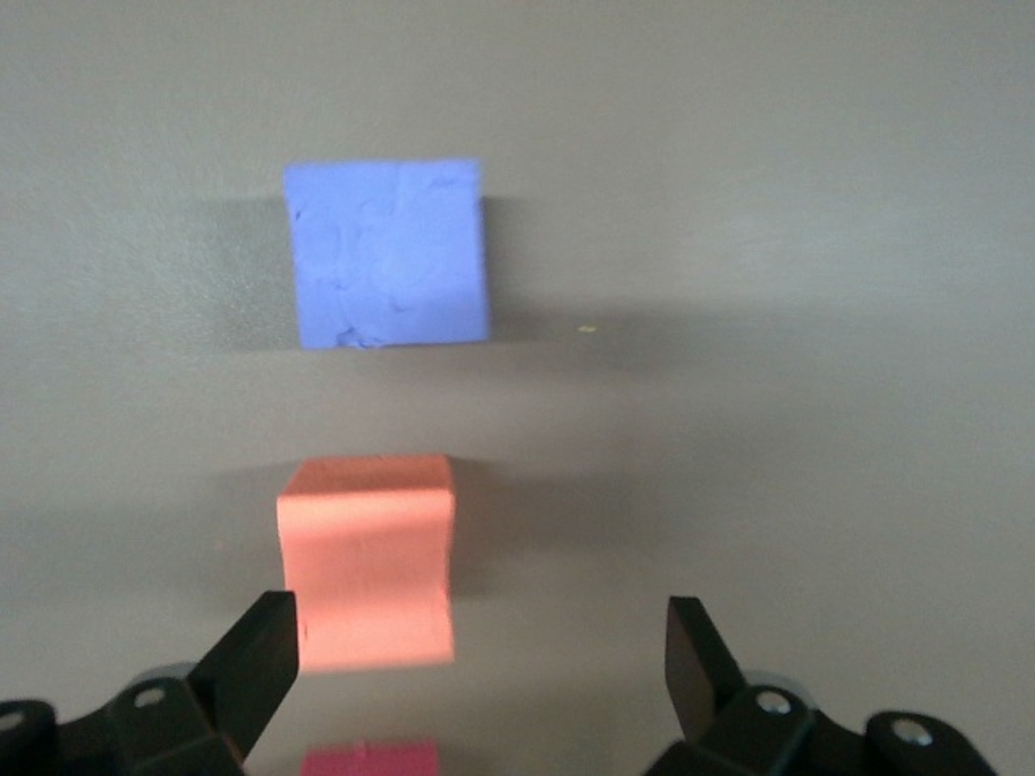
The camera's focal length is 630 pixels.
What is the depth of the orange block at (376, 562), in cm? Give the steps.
Physical size ≈ 5.6 cm
Endpoints: (283, 566), (450, 560)
Size in pixels = √((450 − 283)² + (566 − 560)²) = 167 px
Distance = focal length × physical size / size in pixels = 630 × 5.6 / 167 = 21.1 cm
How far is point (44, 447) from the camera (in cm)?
24.9
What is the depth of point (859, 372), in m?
0.304
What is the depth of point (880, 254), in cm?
29.6
